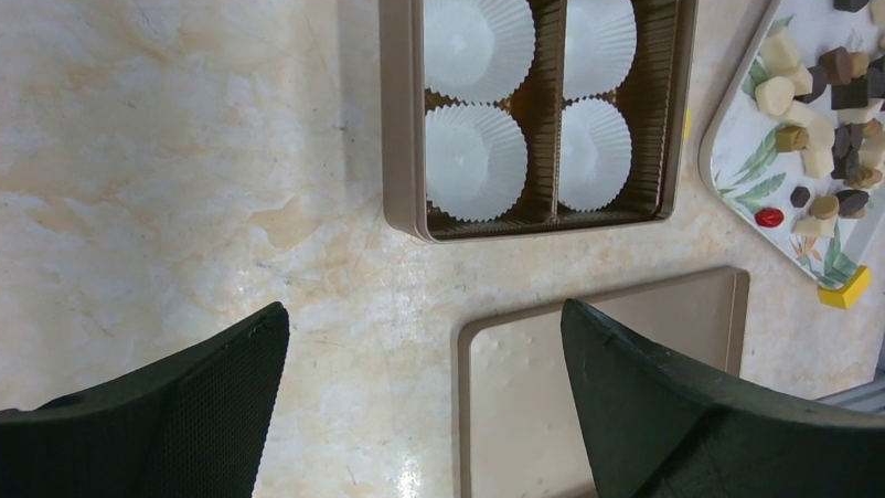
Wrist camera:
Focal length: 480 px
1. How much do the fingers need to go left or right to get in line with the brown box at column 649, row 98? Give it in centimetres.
Estimate: 16.2 cm to the right.
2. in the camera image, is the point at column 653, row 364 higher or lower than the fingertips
The point at column 653, row 364 is lower in the camera image.
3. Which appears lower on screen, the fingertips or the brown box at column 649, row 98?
In the photo, the fingertips appear lower than the brown box at column 649, row 98.
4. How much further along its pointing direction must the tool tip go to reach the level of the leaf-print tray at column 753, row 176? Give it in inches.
Approx. 10.5 in.
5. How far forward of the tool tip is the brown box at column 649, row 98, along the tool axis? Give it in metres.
About 0.223 m along the axis.
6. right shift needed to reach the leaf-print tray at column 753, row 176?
yes
